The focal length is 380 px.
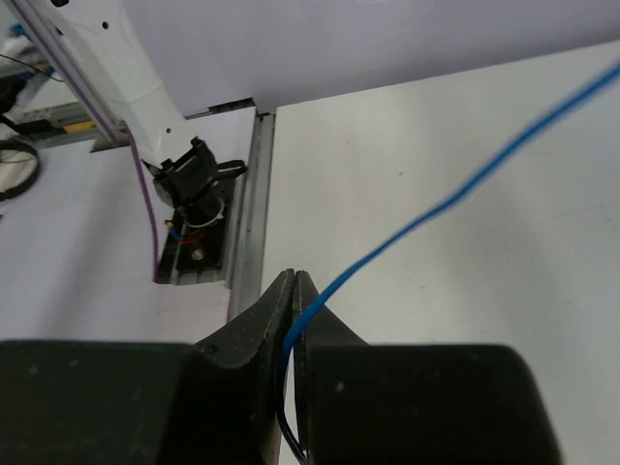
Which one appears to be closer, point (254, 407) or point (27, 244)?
point (254, 407)

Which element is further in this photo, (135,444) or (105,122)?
(105,122)

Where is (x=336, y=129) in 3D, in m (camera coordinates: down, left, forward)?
(-0.195, -0.047, 0.680)

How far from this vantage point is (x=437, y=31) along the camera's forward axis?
68.5 centimetres

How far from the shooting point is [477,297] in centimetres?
42.9

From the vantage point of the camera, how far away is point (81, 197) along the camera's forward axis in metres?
0.73

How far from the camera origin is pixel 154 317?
0.51 metres

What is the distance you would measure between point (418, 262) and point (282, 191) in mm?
248

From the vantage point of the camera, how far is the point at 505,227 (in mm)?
478

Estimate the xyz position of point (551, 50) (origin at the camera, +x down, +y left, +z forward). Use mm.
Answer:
(-356, -458, 712)

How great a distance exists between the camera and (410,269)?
0.47 meters

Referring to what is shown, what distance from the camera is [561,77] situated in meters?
0.63

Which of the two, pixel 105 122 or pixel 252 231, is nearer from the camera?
pixel 252 231

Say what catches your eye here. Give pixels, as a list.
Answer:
- blue cable [436,207]

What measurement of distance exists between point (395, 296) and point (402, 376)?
0.43 meters

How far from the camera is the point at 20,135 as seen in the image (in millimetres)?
956

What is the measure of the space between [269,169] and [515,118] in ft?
1.33

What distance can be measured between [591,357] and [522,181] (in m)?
0.25
